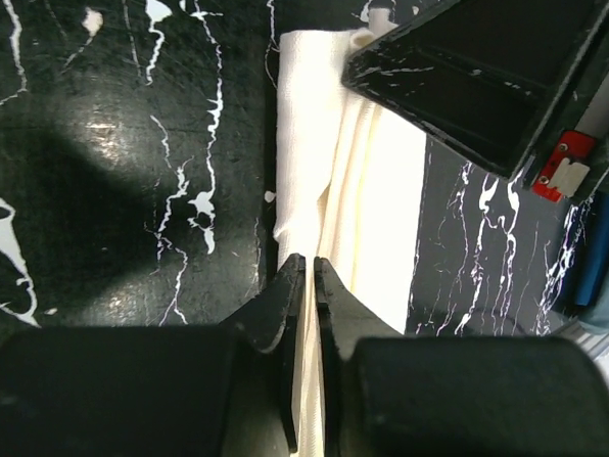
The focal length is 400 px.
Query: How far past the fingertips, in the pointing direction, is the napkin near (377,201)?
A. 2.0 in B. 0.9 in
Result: A
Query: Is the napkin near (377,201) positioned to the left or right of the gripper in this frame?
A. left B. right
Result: B
